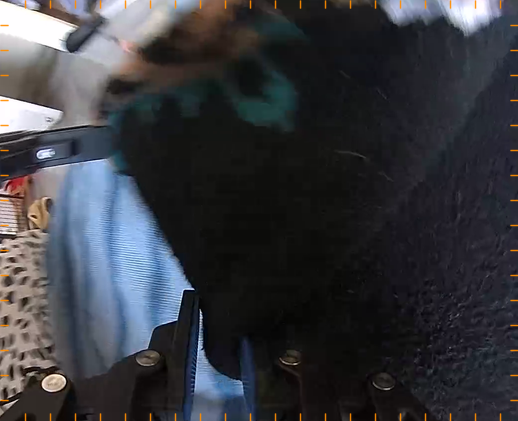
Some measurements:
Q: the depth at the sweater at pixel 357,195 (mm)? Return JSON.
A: {"estimate_mm": 109}
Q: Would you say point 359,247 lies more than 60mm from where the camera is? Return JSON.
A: {"estimate": true}
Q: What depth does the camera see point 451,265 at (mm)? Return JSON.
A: {"estimate_mm": 97}
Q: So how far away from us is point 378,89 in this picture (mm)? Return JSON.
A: {"estimate_mm": 106}
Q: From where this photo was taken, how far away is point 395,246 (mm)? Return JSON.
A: {"estimate_mm": 108}
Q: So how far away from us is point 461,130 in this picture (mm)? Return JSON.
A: {"estimate_mm": 95}
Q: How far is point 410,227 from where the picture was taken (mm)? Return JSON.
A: {"estimate_mm": 106}
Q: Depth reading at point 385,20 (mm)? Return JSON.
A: {"estimate_mm": 103}
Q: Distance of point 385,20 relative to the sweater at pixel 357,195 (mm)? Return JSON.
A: {"estimate_mm": 77}
